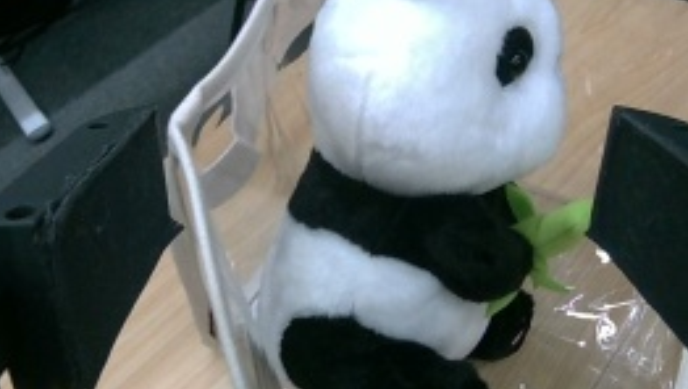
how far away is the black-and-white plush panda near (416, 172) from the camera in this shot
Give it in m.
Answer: 0.204 metres.
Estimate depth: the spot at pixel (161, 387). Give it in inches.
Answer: 13.8 inches.
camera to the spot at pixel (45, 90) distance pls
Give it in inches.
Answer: 66.6 inches.
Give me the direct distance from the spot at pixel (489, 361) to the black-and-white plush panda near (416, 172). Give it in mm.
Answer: 156 millimetres.
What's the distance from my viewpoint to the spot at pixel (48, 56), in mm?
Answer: 1804 millimetres.
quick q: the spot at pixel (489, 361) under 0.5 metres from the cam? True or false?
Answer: True.
